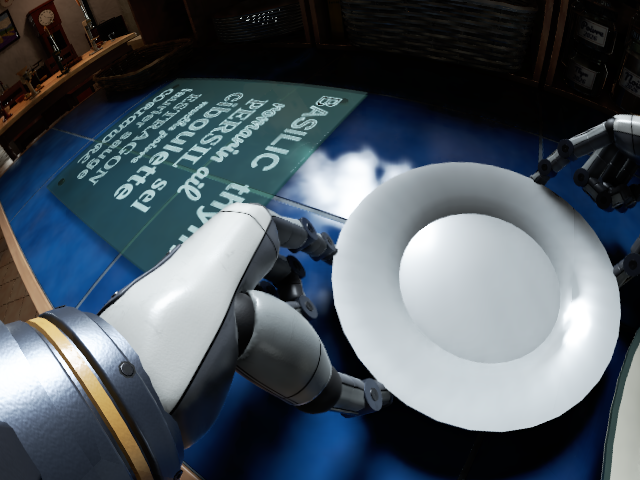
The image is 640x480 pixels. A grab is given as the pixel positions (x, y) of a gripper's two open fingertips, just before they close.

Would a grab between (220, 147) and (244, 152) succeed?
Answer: Yes

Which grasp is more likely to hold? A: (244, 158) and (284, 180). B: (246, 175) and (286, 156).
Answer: A

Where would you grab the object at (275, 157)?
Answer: [[249, 162], [285, 169]]

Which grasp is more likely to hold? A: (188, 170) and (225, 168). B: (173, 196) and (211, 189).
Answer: B

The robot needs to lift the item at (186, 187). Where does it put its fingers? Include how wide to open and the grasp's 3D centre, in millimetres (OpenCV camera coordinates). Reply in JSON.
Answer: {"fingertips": [[165, 192], [226, 181]], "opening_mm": 74, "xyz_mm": [-132, -56, 321]}

